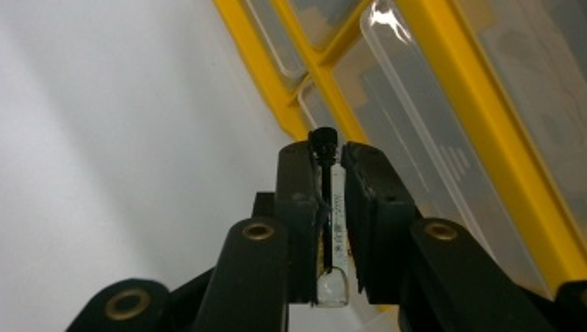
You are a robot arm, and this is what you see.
> Of the spot at pixel (x=339, y=329) and the thin tube near (x=329, y=229), which one is farther from the camera?
The spot at pixel (x=339, y=329).
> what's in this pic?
A black two-finger gripper holding a thin item with a black end and a clear rounded end, over a white surface next to a yellow-framed container with clear panels.
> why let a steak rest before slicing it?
Resting lets the juices settle and thicken, so less runs out when you cut it.
> More than 0.5 m between the camera and the spot at pixel (x=160, y=140)?
No.
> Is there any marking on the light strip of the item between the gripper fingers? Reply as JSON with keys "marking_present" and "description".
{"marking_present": true, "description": "small dark print running along the strip, too blurry to read"}
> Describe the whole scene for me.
A wrist-style view looks down past a black two-finger gripper that has a slim, partly clear item pinched between its fingers. A yellow frame with transparent panels runs diagonally across the right side. The left side is mostly a plain white surface.
